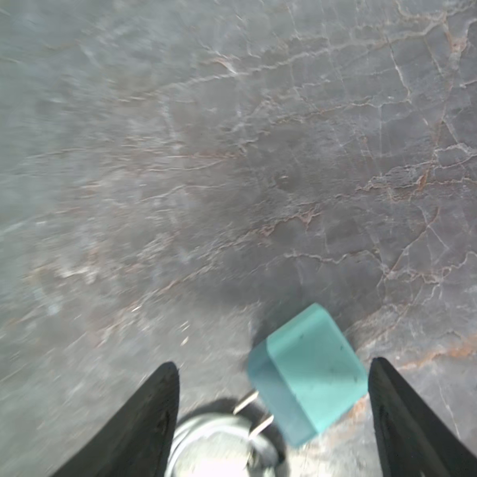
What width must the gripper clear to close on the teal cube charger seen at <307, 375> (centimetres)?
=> 4.6 cm
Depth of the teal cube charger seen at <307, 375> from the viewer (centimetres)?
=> 12.0 cm
